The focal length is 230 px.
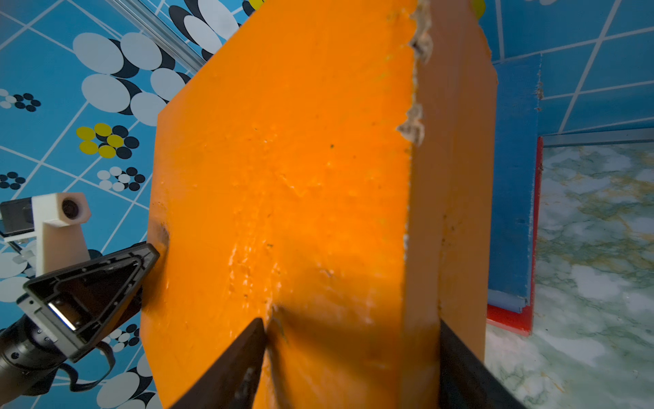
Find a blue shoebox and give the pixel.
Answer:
(512, 177)

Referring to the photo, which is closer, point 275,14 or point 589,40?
point 275,14

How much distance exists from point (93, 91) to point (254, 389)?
0.744 metres

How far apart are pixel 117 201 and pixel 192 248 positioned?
0.599m

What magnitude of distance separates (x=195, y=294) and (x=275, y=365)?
0.096 meters

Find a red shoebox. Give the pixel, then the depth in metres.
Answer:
(509, 319), 0.261 metres

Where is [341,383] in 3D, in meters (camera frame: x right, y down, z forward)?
(0.001, 0.051, 0.068)

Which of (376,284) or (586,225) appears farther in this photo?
(586,225)

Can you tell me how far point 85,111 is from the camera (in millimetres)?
511

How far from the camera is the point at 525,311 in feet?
0.846

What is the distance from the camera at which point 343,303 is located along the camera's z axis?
0.226 ft

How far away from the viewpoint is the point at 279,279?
3.52 inches

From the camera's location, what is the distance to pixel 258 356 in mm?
84

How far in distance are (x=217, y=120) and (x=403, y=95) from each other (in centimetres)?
13.4

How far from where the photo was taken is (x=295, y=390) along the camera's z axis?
0.264 feet

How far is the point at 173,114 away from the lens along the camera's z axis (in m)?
0.228

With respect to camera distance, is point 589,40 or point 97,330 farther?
point 589,40

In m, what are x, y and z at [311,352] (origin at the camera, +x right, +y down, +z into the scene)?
(-0.009, 0.048, 0.076)

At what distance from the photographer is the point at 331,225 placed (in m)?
0.073
